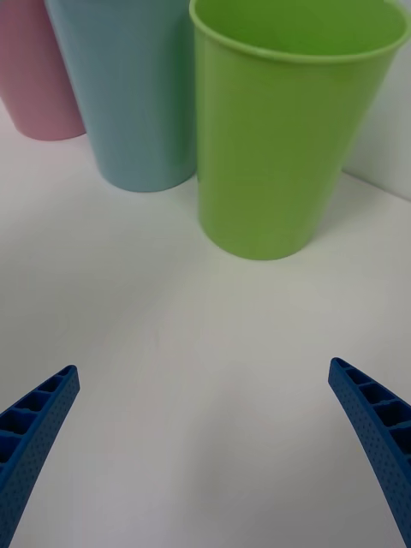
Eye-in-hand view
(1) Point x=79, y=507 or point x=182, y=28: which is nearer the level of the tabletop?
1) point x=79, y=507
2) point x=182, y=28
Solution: 1) point x=79, y=507
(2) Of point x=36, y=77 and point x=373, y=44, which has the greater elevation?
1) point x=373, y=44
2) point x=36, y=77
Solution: 1) point x=373, y=44
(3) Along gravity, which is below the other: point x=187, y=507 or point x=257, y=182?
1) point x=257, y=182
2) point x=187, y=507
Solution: 2) point x=187, y=507
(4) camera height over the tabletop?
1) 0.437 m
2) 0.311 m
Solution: 2) 0.311 m
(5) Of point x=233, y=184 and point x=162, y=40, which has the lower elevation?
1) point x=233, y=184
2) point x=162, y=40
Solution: 1) point x=233, y=184
